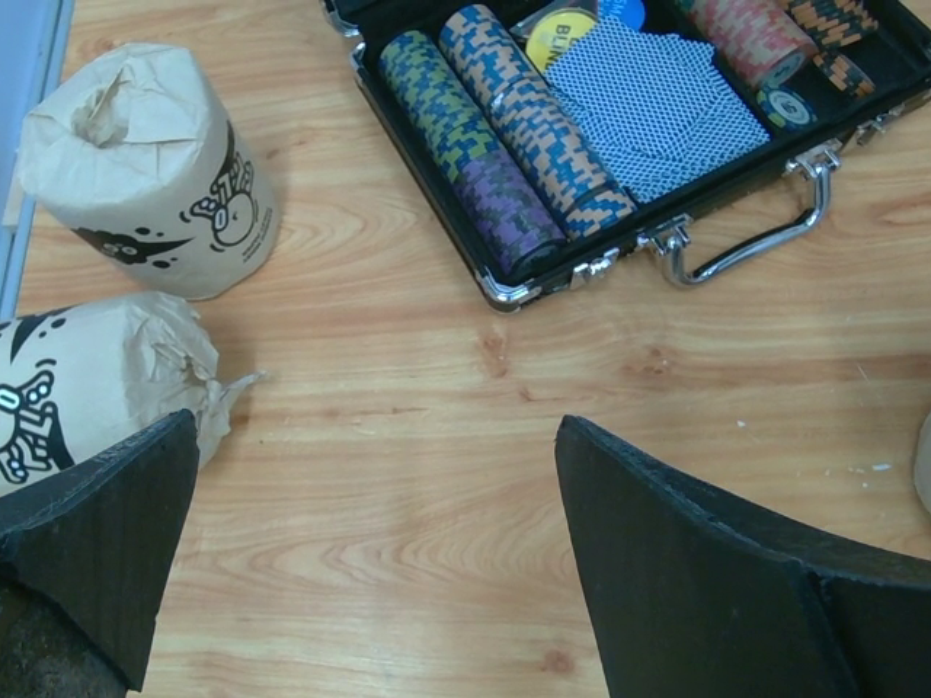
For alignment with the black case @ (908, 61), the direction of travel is right.
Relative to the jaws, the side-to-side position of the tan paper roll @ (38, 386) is 6.3 inches to the left.
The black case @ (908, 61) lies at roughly 14.4 inches from the camera.
